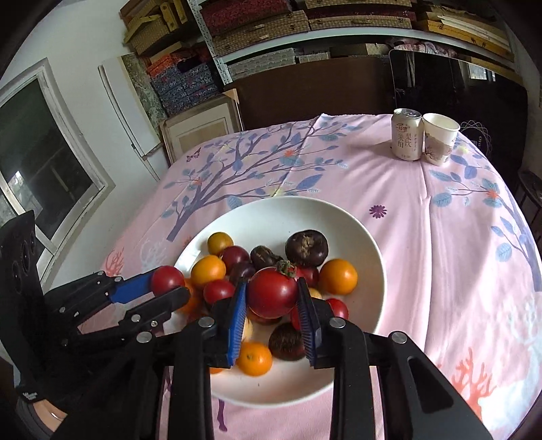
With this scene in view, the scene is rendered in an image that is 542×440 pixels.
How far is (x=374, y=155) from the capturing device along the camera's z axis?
1.166 feet

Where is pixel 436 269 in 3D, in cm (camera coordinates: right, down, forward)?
(19.0, 4.6, 18.4)

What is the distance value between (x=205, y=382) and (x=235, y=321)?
0.034 meters

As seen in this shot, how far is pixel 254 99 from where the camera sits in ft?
3.373

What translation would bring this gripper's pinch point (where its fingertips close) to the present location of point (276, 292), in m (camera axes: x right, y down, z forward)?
(0.001, -0.003, -0.020)

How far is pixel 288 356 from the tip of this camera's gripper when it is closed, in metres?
0.084

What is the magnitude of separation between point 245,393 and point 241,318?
0.119m

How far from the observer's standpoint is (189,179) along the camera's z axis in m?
0.511

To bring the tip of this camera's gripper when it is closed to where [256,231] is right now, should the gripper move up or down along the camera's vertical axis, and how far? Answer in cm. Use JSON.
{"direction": "up", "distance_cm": 3.6}

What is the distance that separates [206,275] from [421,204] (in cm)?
30.4

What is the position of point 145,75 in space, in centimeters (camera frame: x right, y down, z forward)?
(-95.7, -117.0, 101.4)

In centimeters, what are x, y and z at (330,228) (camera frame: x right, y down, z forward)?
(7.0, -0.3, 25.0)

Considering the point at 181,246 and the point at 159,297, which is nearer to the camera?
the point at 159,297

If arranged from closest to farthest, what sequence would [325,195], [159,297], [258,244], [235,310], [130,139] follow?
[235,310], [159,297], [258,244], [325,195], [130,139]

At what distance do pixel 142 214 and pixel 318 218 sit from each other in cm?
44.5

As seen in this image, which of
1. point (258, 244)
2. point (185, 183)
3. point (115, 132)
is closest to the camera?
point (258, 244)

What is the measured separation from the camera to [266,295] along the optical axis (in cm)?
10.9

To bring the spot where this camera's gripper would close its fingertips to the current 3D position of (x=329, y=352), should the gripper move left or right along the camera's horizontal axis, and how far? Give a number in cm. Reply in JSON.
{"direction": "right", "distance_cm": 2.1}

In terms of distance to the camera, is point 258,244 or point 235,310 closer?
point 235,310

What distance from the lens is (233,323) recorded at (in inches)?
3.19

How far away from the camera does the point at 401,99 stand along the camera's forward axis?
0.713 meters

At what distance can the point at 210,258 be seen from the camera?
0.218 m

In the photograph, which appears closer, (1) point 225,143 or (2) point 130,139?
(1) point 225,143

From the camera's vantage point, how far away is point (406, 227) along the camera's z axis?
235mm

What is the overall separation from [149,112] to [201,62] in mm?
533

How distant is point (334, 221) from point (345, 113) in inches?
38.43

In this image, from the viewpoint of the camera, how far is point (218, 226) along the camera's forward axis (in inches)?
11.64
